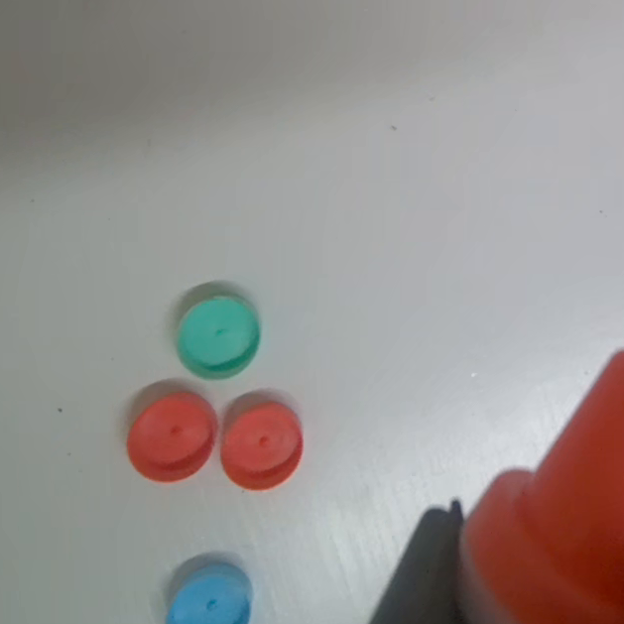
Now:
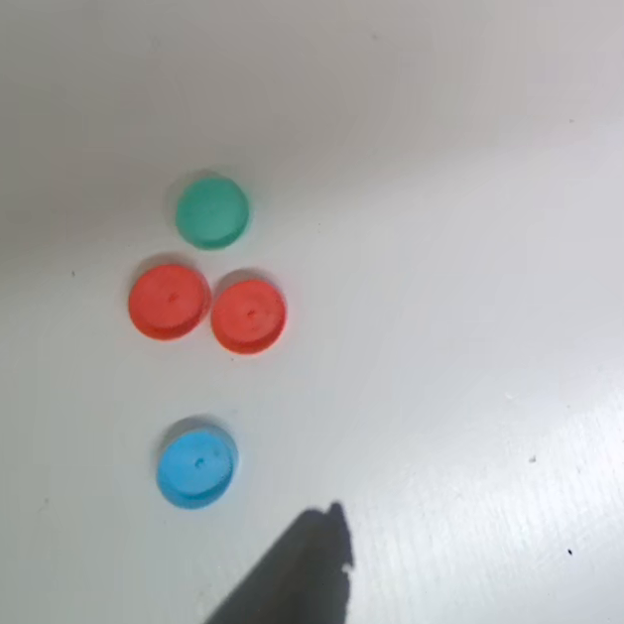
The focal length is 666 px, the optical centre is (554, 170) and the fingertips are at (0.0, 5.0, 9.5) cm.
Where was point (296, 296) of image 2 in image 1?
[310, 416]
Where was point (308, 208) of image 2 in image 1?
[321, 321]
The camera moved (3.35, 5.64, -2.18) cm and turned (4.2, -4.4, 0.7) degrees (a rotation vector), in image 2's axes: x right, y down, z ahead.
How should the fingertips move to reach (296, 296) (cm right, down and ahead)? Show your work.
Same point in image 1: (310, 416)
Lens distortion: small
Corrected for the turn = (310, 416) rotated by (-4.2, 4.4, -0.7) degrees = (363, 469)
Disparity in y = 469 - 296 = 173 px
Pixels from centre = 469 - 170 = 299 px
Depth = (focal length * move down - pixels from centre * move ahead) / disparity = (666 * 5.64 - 299 * (-2.18)) / 173 = (3756.24 - (-651.82)) / 173 = 4408.06 / 173 = 25.5 cm
Right of the camera ≈ -9.9 cm
Down from the camera ≈ 4.6 cm
From the fingertips = (right, down, depth) - fingertips = (-9.9, 4.6, 25.5) - (0.0, 5.0, 9.5) = (-9.9, -0.4, 16.0) cm
Would the fingertips close on that exact spot? no
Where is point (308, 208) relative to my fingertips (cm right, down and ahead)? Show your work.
Same point in image 1: (321, 321)
Lens distortion: small
Corrected for the turn = (321, 321) rotated by (-4.2, 4.4, -0.7) degrees = (375, 372)
Disparity in y = 372 - 208 = 164 px
Pixels from centre = 372 - 170 = 202 px
Depth = (focal length * move down - pixels from centre * move ahead) / disparity = (666 * 5.64 - 202 * (-2.18)) / 164 = (3756.24 - (-440.36)) / 164 = 4196.6 / 164 = 25.6 cm
Right of the camera = (x - centre x) * depth / focal length = (308 - 554) * 25.6 / 666 = -9.5 cm
Down from the camera = (y - centre y) * depth / focal length = (208 - 170) * 25.6 / 666 = 1.5 cm
From the fingertips = (right, down, depth) - fingertips = (-9.5, 1.5, 25.6) - (0.0, 5.0, 9.5) = (-9.5, -3.5, 16.1) cm
Would the fingertips close on that exact spot? no
